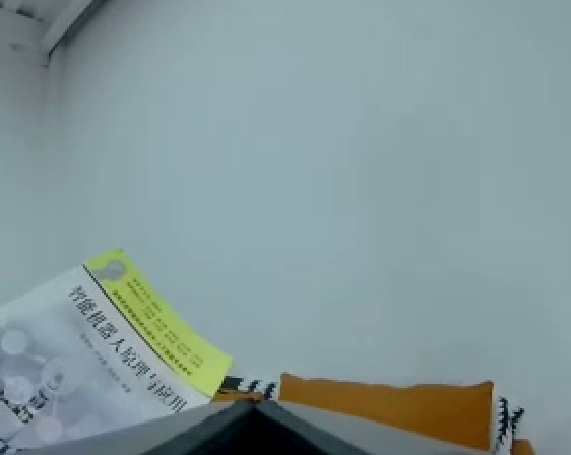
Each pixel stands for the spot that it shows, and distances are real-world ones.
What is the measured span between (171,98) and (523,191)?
1.269 m

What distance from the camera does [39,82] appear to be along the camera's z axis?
1.774 meters

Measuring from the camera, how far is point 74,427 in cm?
17.8

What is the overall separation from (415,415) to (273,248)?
0.600 m

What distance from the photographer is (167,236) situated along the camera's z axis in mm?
1170

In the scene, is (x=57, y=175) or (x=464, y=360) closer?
(x=464, y=360)

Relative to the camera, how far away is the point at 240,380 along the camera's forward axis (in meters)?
0.961

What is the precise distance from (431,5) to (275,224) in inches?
31.67

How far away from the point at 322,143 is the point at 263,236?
33.7 cm

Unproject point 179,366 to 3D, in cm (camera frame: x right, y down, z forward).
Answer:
(-9.9, 13.2, 26.2)

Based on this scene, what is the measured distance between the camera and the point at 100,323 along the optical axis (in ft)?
0.805

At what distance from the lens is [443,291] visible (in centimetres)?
72.4

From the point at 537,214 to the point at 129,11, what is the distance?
2070mm

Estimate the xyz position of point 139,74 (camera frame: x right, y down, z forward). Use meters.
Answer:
(-0.698, -0.763, 1.331)

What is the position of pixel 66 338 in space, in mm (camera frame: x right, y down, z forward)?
(-189, 94, 217)

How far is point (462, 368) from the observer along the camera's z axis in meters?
0.683

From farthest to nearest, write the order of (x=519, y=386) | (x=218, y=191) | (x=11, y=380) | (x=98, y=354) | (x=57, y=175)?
1. (x=57, y=175)
2. (x=218, y=191)
3. (x=519, y=386)
4. (x=98, y=354)
5. (x=11, y=380)

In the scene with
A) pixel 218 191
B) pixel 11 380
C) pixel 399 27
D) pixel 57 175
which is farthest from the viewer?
pixel 57 175

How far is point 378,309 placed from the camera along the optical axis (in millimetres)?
793

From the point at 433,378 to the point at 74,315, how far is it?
0.813 m

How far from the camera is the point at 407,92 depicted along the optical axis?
786 millimetres

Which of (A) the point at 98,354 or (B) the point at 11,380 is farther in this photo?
(A) the point at 98,354

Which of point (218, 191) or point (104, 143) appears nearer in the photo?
point (218, 191)
